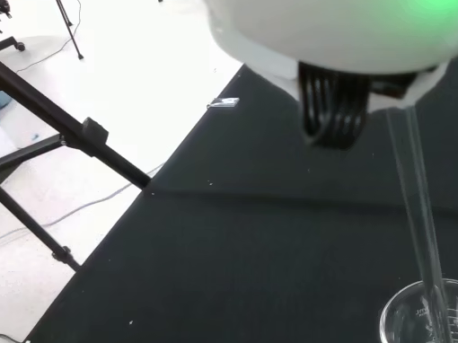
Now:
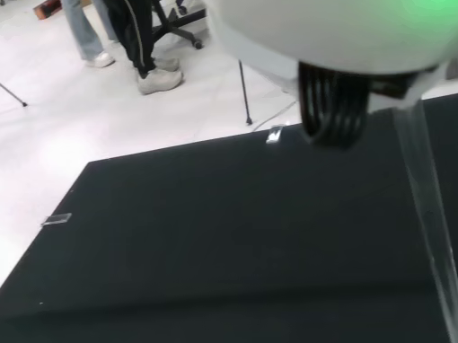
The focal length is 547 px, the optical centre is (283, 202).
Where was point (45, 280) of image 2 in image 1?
[215, 163]
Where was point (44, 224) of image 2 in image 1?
[210, 106]
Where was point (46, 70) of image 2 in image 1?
out of view
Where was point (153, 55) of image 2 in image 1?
out of view
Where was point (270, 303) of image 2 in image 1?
out of view
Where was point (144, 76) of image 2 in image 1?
out of view
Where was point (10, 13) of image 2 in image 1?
out of view
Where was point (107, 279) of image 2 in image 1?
[283, 172]
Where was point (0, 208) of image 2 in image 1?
[133, 100]
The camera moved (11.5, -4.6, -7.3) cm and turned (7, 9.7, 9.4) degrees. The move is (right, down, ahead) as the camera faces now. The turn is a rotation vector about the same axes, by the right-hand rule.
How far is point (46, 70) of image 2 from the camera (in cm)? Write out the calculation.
Same point in image 1: out of view, so can't triangulate
Estimated depth ≈ 392.0 cm
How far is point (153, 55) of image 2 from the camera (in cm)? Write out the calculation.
Same point in image 1: out of view, so can't triangulate
Estimated depth ≈ 353.2 cm
